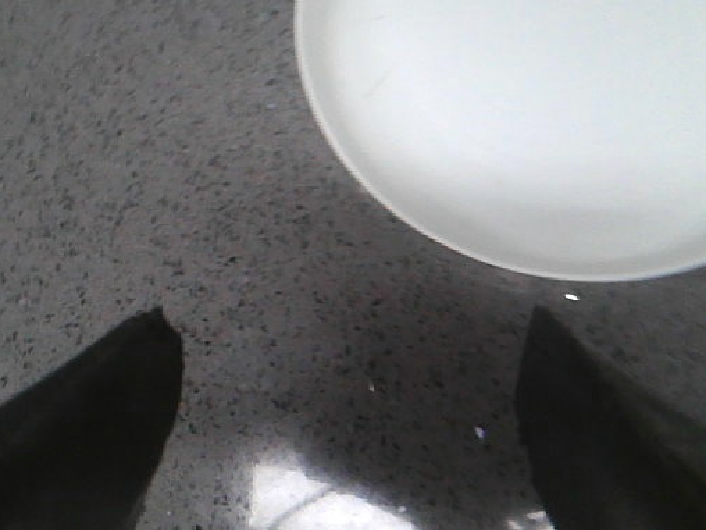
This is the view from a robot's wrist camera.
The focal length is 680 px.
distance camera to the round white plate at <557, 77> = 238 mm
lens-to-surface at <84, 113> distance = 267 mm
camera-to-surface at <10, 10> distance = 283 mm
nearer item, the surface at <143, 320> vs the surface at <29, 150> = the surface at <143, 320>
